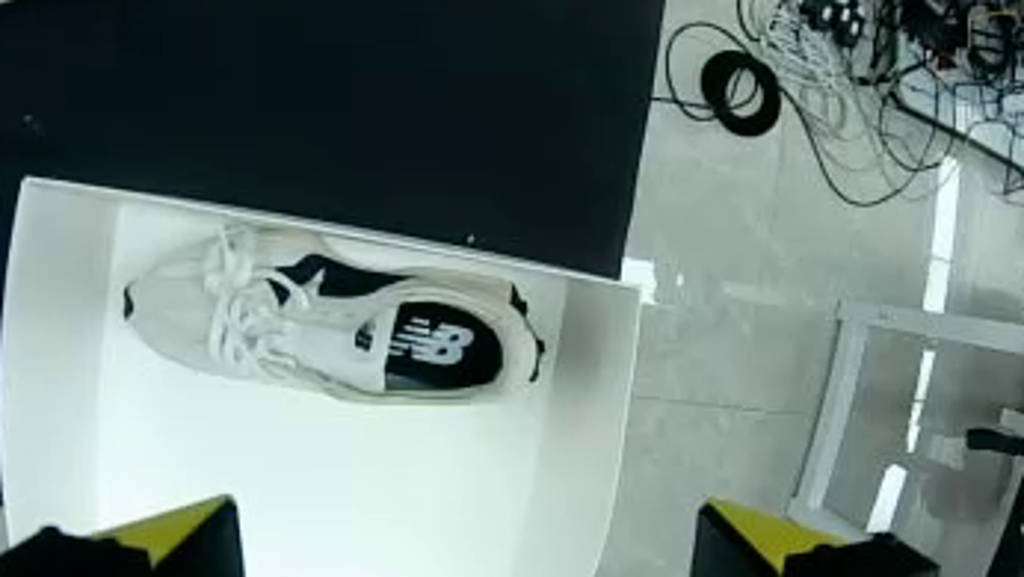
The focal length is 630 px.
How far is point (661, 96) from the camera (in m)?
1.253
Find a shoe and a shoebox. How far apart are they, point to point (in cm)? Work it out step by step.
Shoe: pixel (253, 303), depth ≈ 38.3 cm
Shoebox: pixel (424, 542), depth ≈ 48.2 cm
Gap in the image plane ≈ 22.3 cm
Depth gap = 48.2 − 38.3 = 9.9 cm
Total distance = √(gap in the image plane² + depth gap²) = √(22.3² + 9.9²) = 24.4 cm
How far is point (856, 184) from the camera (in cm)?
130.7
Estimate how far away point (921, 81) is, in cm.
119.6
